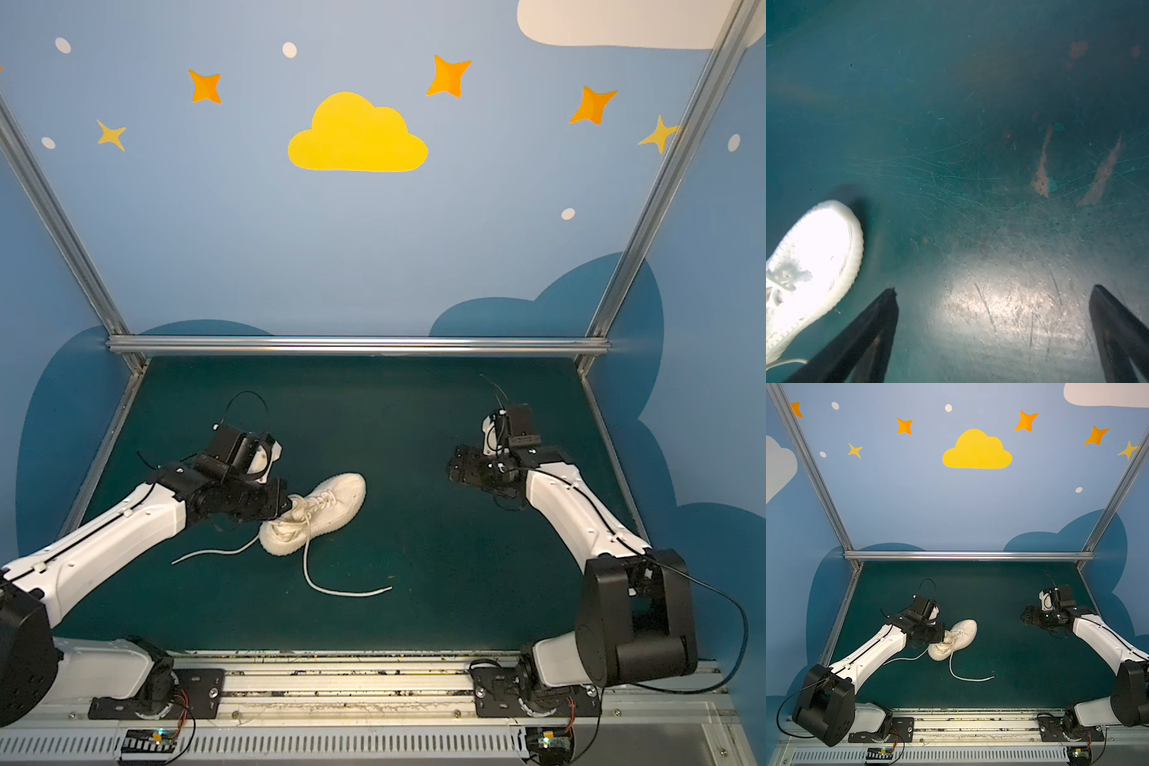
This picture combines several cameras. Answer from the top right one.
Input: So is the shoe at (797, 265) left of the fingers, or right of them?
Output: Left
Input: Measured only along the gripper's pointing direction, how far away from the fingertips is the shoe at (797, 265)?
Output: About 10.8 cm
